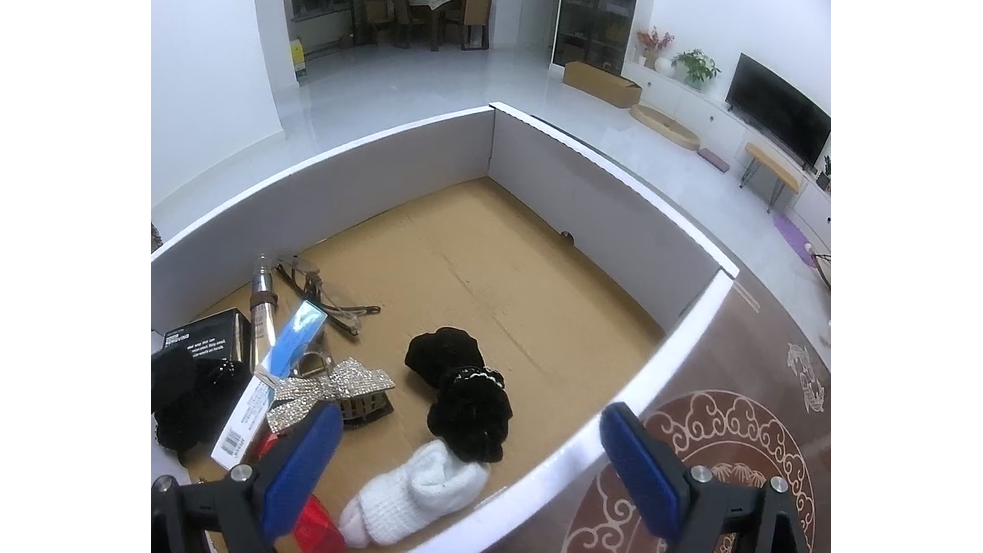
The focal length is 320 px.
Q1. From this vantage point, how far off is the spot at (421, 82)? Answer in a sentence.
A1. That's 2.41 m.

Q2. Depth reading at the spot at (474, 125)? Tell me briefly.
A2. Roughly 0.33 m from the viewpoint.

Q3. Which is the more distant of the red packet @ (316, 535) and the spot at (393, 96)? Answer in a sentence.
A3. The spot at (393, 96) is farther.

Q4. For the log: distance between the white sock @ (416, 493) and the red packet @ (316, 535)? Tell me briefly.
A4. About 0.07 m apart.

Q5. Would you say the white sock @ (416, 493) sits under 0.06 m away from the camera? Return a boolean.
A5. False

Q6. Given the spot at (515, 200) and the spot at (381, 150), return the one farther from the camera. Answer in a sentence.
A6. It would be the spot at (515, 200).

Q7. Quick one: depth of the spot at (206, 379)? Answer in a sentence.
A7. It's 0.15 m away.

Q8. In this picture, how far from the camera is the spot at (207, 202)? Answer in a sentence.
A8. The spot at (207, 202) sits about 1.23 m away.

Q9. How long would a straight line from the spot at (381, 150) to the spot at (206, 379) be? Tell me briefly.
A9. Straight line: 0.25 m.

